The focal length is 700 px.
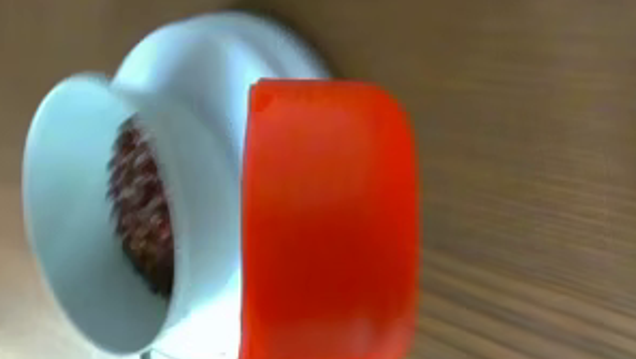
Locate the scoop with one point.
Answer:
[323, 235]

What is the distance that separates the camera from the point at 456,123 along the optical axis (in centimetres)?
27.3

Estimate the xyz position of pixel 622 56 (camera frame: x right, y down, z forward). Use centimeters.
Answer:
(9.6, -3.8, 23.3)

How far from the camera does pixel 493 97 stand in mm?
263

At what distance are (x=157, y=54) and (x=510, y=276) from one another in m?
0.180

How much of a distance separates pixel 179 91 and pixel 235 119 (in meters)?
0.035

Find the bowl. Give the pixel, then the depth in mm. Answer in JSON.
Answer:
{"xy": [78, 213], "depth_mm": 342}

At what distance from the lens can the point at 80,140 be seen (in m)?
0.329

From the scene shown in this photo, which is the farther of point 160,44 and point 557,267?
point 160,44

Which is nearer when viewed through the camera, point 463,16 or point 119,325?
point 463,16

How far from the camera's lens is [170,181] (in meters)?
0.253

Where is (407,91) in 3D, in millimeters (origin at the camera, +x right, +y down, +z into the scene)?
(35, -35, 285)

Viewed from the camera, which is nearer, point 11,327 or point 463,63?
point 463,63

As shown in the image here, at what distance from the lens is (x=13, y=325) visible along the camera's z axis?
556 millimetres

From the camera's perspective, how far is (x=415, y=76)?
28.2cm

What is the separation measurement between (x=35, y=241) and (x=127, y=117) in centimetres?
7.6

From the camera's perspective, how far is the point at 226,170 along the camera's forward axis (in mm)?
287

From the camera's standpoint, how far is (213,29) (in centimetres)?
29.9

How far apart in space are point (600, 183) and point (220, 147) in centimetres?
14.4
